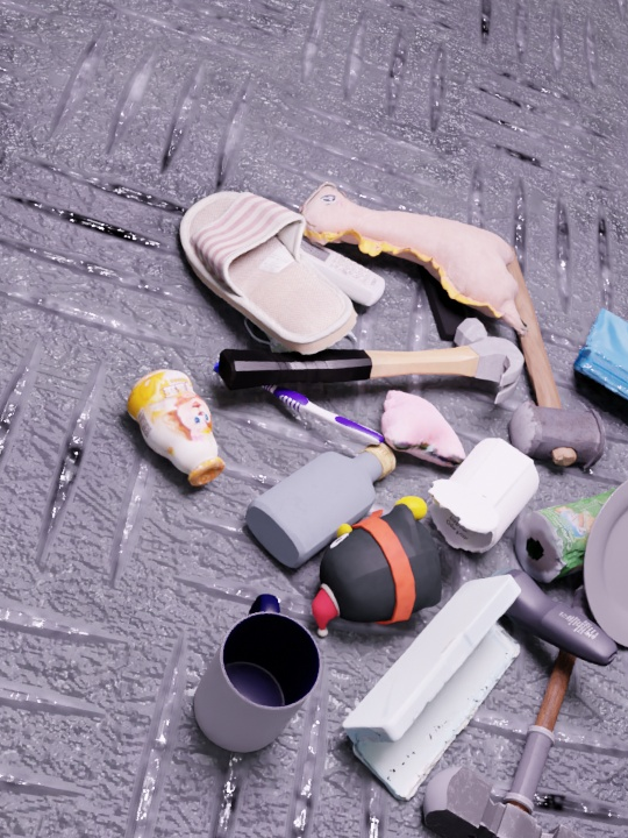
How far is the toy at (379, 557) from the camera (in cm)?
94.3
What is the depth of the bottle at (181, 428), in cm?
97.1
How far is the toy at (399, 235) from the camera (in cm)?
119.9
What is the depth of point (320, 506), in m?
0.978
